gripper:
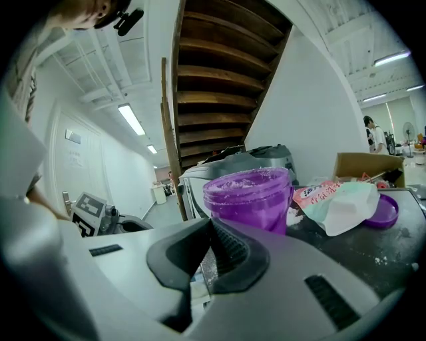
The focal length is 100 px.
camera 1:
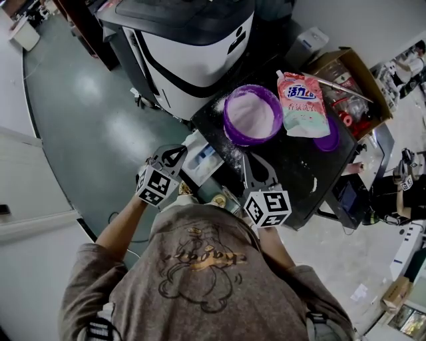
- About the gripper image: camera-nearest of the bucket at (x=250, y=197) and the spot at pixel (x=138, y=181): The bucket at (x=250, y=197)
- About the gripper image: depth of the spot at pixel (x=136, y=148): 3.1 m
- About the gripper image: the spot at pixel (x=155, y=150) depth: 3.9 m
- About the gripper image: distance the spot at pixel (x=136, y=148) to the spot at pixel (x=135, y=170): 0.8 m
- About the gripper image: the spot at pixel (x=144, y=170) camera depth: 3.6 m
